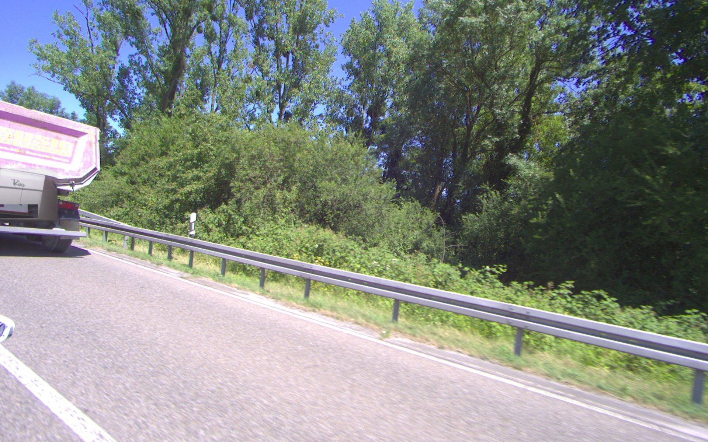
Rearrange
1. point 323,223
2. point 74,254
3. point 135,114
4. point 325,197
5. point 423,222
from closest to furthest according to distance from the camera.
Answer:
1. point 74,254
2. point 325,197
3. point 323,223
4. point 423,222
5. point 135,114

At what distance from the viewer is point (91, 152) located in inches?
306

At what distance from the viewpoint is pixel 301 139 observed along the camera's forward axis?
14772 mm

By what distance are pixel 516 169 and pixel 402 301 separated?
20520 mm

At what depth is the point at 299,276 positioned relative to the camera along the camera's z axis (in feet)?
24.5

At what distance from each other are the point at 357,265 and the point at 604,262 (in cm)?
734

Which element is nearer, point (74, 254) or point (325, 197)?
point (74, 254)

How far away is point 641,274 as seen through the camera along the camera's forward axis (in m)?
11.7

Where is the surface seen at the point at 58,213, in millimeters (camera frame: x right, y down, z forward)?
(-5419, -298, 6645)

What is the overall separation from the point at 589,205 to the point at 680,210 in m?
2.47

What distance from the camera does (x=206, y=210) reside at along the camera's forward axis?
46.4 ft

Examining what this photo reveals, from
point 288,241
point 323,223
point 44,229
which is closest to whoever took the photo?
point 44,229

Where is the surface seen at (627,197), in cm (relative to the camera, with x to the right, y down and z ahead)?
(709, -82, 947)

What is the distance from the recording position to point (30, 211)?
7.45 meters

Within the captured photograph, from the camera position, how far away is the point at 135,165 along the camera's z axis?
19391 millimetres

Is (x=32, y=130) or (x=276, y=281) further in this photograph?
(x=276, y=281)

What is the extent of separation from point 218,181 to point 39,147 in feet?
24.0

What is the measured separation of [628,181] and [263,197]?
11.6 metres

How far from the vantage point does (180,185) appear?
46.9 feet

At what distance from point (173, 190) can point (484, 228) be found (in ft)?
53.0

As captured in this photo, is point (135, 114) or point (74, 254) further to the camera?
point (135, 114)

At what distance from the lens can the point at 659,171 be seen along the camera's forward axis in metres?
9.10

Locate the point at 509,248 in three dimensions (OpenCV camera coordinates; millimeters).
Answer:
(8602, 926, 20308)
